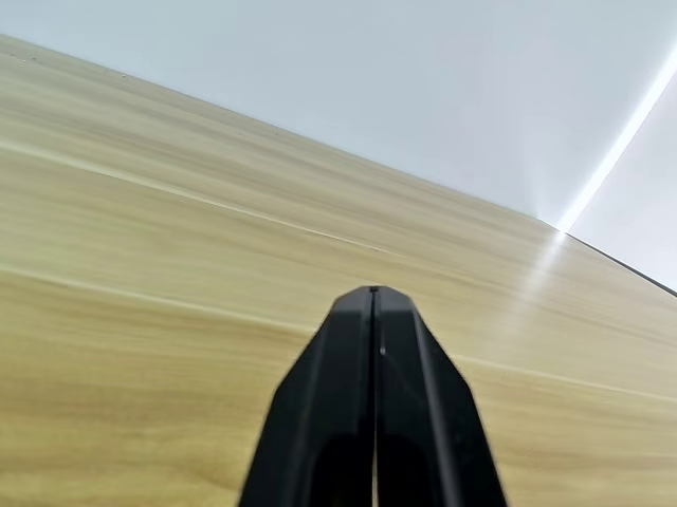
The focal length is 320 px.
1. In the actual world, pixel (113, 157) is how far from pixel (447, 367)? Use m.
0.305
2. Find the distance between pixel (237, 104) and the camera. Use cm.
52.2
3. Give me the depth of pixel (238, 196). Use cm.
27.5
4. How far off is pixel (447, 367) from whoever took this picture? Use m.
0.068
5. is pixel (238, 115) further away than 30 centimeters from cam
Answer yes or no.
yes
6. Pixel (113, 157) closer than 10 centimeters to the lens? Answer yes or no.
no
